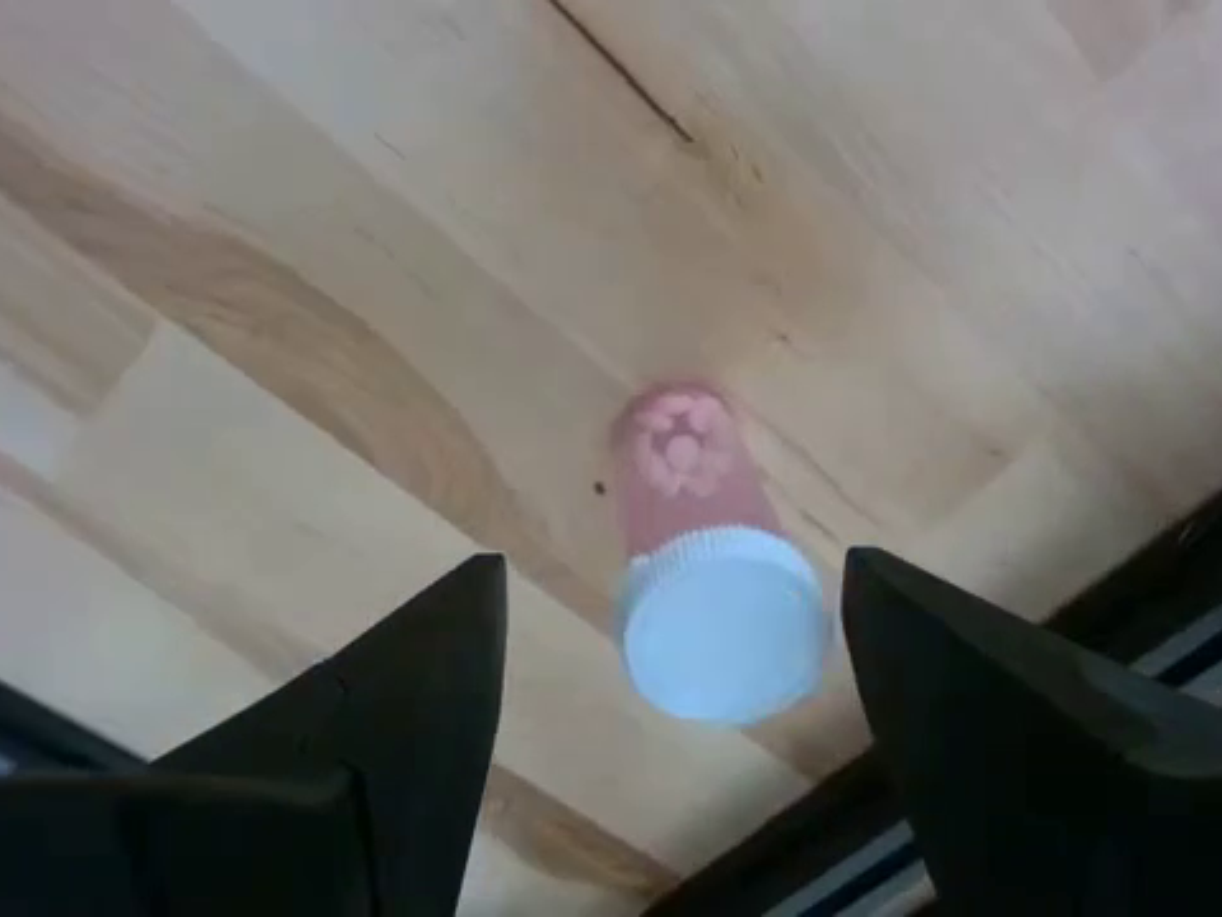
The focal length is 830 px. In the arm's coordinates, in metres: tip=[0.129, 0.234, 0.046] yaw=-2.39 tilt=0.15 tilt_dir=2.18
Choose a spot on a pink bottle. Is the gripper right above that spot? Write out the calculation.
Pink bottle: pixel (724, 620)
Spot straight below the gripper: (693, 594)
Gap right in the image ≈ 0.003 m
Gap up in the image ≈ 0.002 m
Image right, in the arm's axes = (cos(yaw), sin(yaw)) = (cos(-2.39), sin(-2.39)) = (-0.731, -0.683)
Image up, in the arm's axes = (-sin(yaw), cos(yaw)) = (0.683, -0.731)
Move = gap right * image right + gap up * image up = 0.003 * (-0.731, -0.683) + 0.002 * (0.683, -0.731) = (-0.001, -0.004) m
New position = tip + move = (0.129, 0.234) + (-0.001, -0.004) = (0.128, 0.230) m
Length of the move = sqrt((-0.001)^2 + (-0.004)^2) = 0.004 m
Lined up (within 0.02 m)? 0.004 < 0.02, so yes
